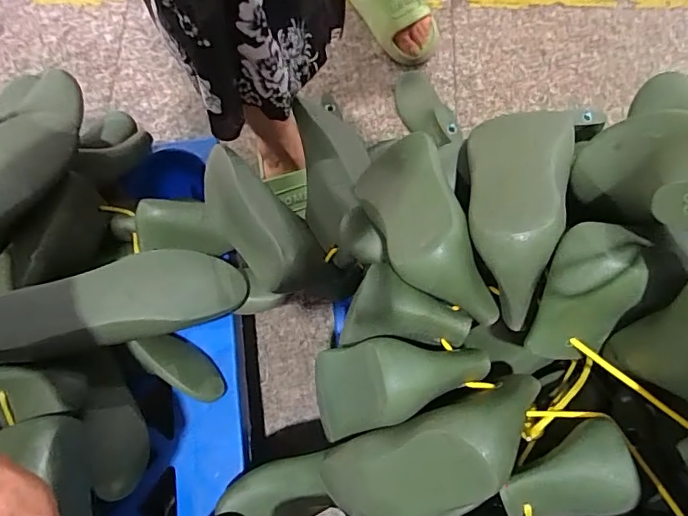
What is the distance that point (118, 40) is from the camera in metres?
0.924

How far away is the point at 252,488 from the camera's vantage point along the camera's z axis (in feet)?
1.612

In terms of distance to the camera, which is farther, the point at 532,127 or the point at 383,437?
the point at 532,127

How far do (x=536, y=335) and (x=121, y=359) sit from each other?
45.8 centimetres

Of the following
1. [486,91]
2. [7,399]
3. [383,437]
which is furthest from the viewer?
[486,91]

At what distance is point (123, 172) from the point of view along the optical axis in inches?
25.49

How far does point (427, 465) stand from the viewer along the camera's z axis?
0.292 metres

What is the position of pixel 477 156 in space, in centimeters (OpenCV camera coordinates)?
(10.1, -7.4, 36.7)

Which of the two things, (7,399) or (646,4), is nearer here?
(7,399)

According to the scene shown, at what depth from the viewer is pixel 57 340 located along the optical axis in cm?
51.8

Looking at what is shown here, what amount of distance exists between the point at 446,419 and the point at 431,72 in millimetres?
708

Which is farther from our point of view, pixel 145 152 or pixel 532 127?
pixel 145 152

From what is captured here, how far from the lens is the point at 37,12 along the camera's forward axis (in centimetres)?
95.7

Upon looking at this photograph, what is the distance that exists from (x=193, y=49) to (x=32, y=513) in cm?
38.0

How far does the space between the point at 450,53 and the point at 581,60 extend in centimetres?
21.7

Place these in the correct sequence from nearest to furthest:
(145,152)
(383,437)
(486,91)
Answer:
(383,437), (145,152), (486,91)

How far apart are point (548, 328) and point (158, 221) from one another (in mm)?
447

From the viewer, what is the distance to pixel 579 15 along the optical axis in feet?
2.795

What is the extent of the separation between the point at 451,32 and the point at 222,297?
0.630 meters

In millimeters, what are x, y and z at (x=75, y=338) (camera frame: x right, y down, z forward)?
(-275, 86, 530)

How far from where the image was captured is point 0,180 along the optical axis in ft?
1.670

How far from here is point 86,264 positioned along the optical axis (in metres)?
0.570

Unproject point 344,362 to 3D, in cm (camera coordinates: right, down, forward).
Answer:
(0.1, 8.1, 36.9)
